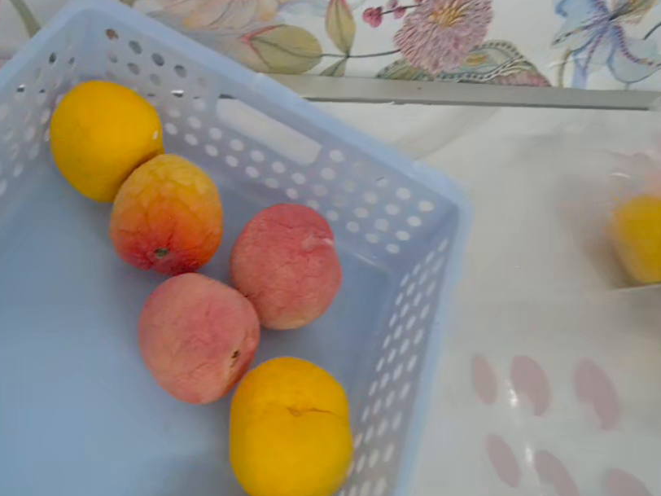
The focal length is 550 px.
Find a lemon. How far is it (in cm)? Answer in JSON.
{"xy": [106, 129], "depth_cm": 29.4}
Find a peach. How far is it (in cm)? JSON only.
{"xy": [198, 329], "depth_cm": 25.8}
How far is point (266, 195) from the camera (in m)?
0.36
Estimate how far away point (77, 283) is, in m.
0.31
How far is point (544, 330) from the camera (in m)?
0.39
